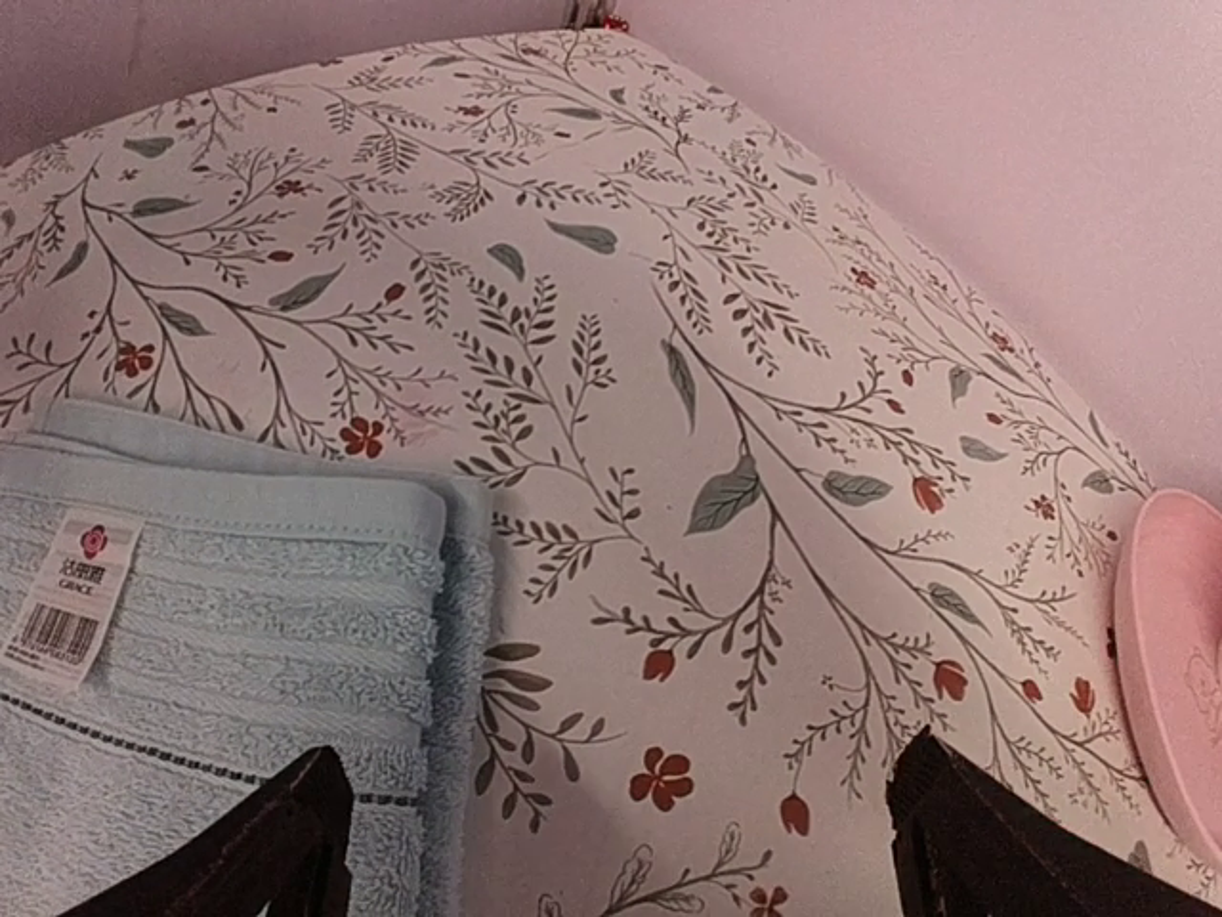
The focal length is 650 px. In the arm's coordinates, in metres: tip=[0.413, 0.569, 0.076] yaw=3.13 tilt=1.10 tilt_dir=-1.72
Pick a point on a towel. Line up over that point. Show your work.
Towel: at (308, 600)
Spot straight below the gripper: (561, 816)
Error right in the image ≈ -0.063 m
Error up in the image ≈ 0.042 m
Image right, in the arm's axes = (cos(yaw), sin(yaw)) = (cos(3.13), sin(3.13)) = (-1.000, 0.012)
Image up, in the arm's axes = (-sin(yaw), cos(yaw)) = (-0.012, -1.000)
Move = error right * image right + error up * image up = -0.063 * (-1.000, 0.012) + 0.042 * (-0.012, -1.000) = (0.062, -0.043) m
New position = tip + move = (0.413, 0.569) + (0.062, -0.043) = (0.475, 0.526) m
Distance to move = sqrt(0.062^2 + (-0.043)^2) = 0.075 m
Lined up before moving (within 0.02 m)? 0.075 >= 0.02, so no
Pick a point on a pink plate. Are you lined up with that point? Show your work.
Pink plate: at (1169, 581)
Spot straight below the gripper: (561, 816)
Error right in the image ≈ 0.294 m
Error up in the image ≈ 0.072 m
Image right, in the arm's axes = (cos(yaw), sin(yaw)) = (cos(3.13), sin(3.13)) = (-1.000, 0.012)
Image up, in the arm's axes = (-sin(yaw), cos(yaw)) = (-0.012, -1.000)
Move = error right * image right + error up * image up = 0.294 * (-1.000, 0.012) + 0.072 * (-0.012, -1.000) = (-0.295, -0.068) m
New position = tip + move = (0.413, 0.569) + (-0.295, -0.068) = (0.118, 0.501) m
Distance to move = sqrt((-0.295)^2 + (-0.068)^2) = 0.303 m
Lined up (within 0.02 m)? 0.303 >= 0.02, so no
